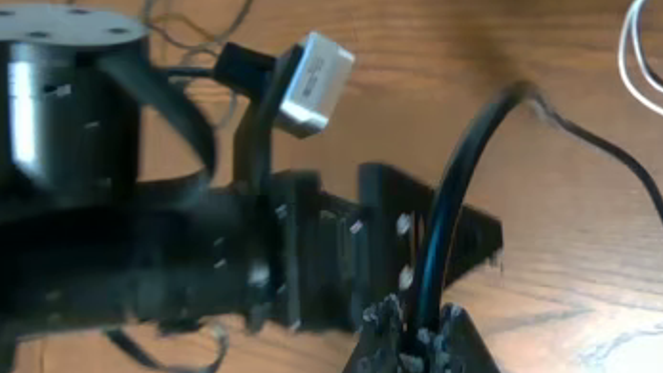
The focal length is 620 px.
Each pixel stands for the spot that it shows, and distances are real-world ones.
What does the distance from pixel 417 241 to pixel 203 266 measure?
3.38 inches

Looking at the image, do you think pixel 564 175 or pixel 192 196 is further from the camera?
pixel 564 175

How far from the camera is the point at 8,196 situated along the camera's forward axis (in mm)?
223

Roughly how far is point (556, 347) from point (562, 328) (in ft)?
0.053

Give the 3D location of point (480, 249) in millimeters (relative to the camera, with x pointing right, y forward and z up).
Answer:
(67, 273, -28)

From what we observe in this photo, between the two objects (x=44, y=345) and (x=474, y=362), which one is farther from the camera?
(x=44, y=345)

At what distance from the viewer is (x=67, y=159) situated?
22.2 centimetres

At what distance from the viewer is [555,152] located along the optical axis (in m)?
0.465

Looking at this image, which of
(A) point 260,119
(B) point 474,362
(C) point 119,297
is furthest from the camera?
(A) point 260,119

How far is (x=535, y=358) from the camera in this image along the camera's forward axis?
0.482 metres

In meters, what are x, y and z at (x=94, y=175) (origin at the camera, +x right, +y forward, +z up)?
(-0.082, 0.229, 0.005)

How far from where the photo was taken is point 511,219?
491 mm

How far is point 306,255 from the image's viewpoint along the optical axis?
0.249 metres

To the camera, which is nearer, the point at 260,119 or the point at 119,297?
the point at 119,297

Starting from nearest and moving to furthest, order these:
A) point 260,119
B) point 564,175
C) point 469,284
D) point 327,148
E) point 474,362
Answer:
point 474,362
point 260,119
point 564,175
point 469,284
point 327,148

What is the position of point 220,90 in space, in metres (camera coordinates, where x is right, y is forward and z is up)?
(-0.123, 0.712, 0.108)

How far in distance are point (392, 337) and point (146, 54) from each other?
177 millimetres

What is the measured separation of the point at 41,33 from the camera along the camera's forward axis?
0.216 m

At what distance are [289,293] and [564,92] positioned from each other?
0.995ft

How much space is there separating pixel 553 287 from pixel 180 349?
18.59 inches

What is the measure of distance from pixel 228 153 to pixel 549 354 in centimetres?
39.7

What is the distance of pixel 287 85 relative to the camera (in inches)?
11.12

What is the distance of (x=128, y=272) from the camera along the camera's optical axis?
0.815 ft
